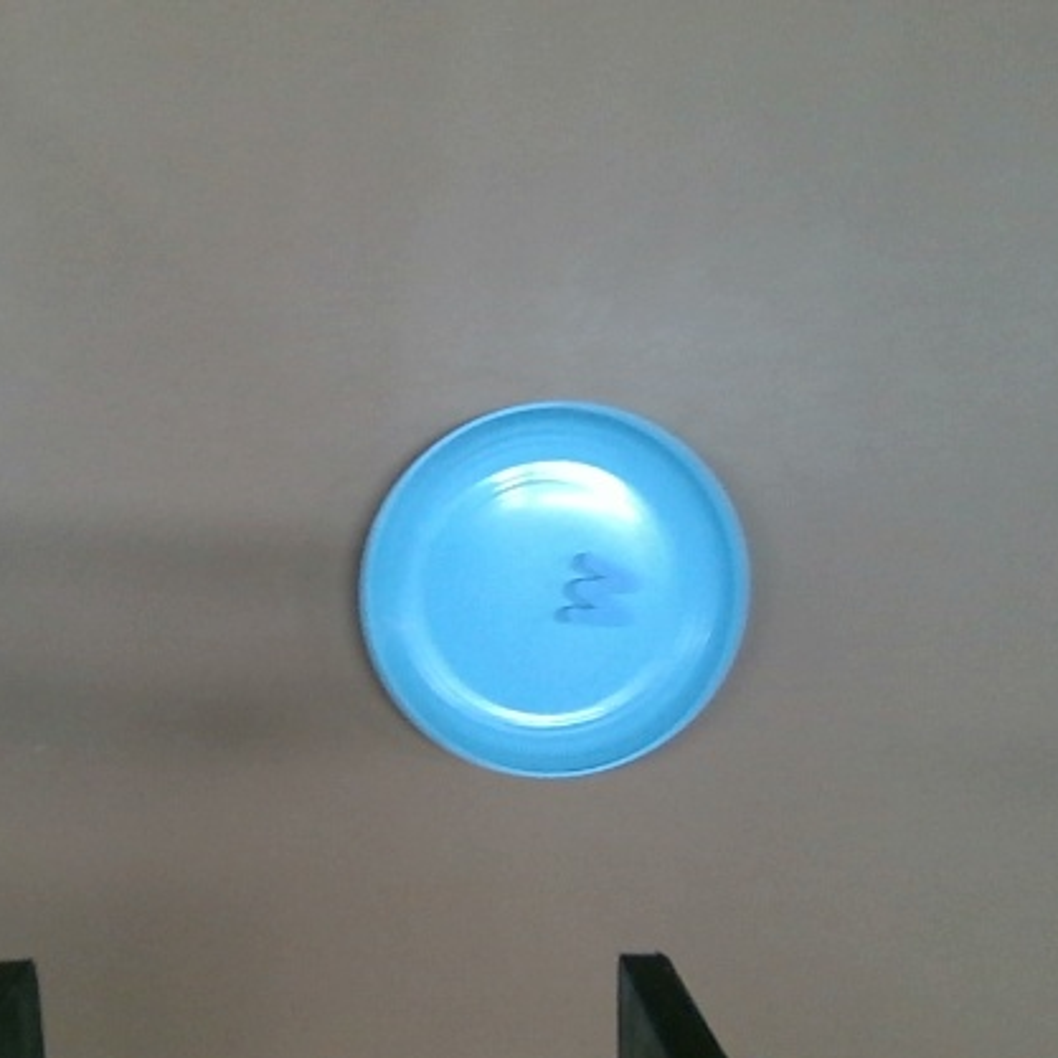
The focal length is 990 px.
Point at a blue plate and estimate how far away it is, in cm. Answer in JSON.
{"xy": [556, 589], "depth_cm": 52.6}
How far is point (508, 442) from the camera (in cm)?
51.0
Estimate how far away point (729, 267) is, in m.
0.502
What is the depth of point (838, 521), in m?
0.519
